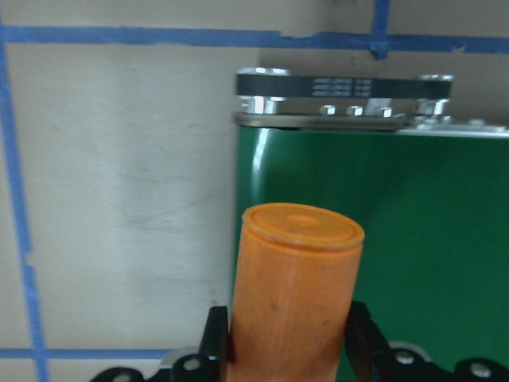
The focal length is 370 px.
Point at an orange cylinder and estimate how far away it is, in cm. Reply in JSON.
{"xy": [299, 250], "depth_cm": 12.3}
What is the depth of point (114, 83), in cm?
23.6
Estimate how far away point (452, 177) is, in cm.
18.6
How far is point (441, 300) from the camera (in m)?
0.205
